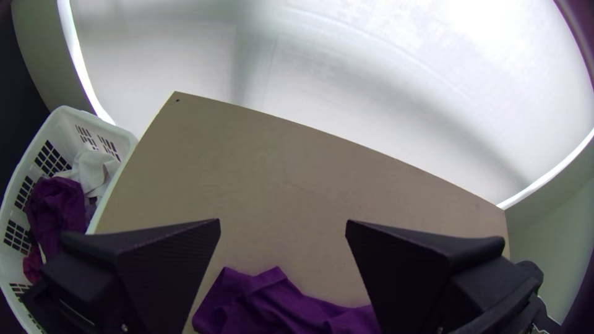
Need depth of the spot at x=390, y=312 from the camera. 63 mm.
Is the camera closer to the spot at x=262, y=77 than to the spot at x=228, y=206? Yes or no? No.
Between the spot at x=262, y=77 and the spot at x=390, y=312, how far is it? 453 mm.
